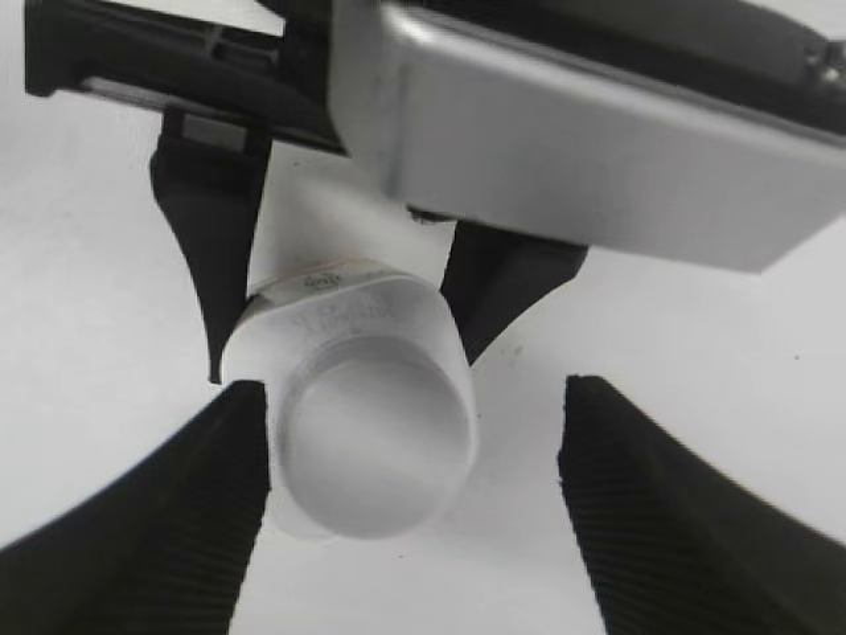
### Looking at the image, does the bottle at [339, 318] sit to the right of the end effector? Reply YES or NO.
NO

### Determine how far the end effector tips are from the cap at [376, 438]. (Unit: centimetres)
The Euclidean distance from the gripper fingertips to the cap at [376, 438] is 1.3 centimeters.

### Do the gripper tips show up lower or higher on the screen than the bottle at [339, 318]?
The gripper tips are lower in the image.

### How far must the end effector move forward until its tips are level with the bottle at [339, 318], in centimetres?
The bottle at [339, 318] lies ahead of the gripper tips, along the gripper axis, by 3.5 centimeters.

